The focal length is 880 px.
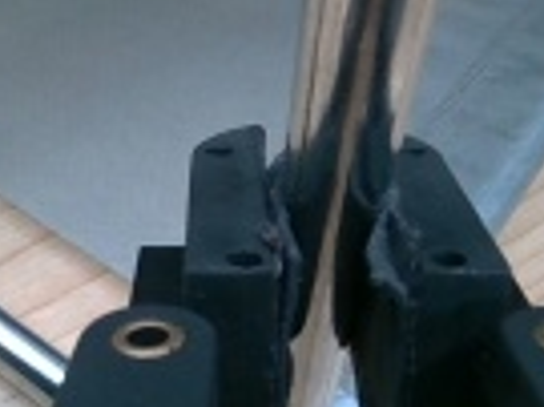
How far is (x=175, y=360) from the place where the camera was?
0.070m

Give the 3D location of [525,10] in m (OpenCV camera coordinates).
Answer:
(0.075, -0.058, 0.261)

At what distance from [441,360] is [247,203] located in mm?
25

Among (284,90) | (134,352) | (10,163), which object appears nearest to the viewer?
(134,352)

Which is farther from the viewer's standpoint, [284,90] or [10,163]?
[284,90]

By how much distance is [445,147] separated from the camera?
22.3 centimetres

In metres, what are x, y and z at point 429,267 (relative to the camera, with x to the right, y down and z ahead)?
(0.014, 0.006, 0.077)

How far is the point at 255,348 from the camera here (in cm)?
8.1

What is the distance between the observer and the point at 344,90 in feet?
0.261

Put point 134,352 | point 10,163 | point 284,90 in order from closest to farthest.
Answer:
point 134,352 → point 10,163 → point 284,90

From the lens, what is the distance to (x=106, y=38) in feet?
0.774

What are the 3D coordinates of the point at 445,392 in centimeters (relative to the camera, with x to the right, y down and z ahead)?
(1.5, 1.7, 8.0)

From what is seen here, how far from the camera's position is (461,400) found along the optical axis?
8.1 centimetres

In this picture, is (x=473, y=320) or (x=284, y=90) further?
(x=284, y=90)

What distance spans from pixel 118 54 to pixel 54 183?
4.8 cm

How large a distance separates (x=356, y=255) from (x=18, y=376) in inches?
3.90

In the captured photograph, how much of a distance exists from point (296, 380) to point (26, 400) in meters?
0.086

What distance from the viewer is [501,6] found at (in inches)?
10.28

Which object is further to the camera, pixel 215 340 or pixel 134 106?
pixel 134 106

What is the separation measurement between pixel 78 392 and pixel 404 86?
0.040m

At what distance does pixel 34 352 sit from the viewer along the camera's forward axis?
0.555 ft

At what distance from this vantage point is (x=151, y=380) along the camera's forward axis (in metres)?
0.068
